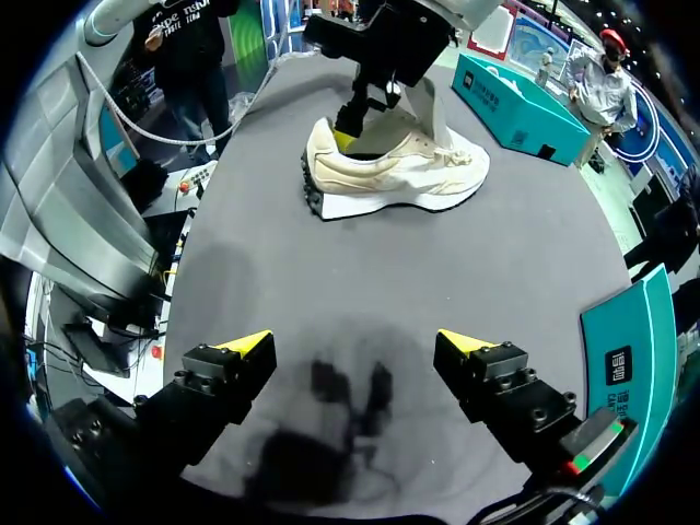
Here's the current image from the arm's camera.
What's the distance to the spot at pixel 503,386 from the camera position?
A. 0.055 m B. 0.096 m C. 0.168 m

A

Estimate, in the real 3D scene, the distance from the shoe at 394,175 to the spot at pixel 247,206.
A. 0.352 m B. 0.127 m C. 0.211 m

C

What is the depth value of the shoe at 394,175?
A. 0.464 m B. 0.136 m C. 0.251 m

C

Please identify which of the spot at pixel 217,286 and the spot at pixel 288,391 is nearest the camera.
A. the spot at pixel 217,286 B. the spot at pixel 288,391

B

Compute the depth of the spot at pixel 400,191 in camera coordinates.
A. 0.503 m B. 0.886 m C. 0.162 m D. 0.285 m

D

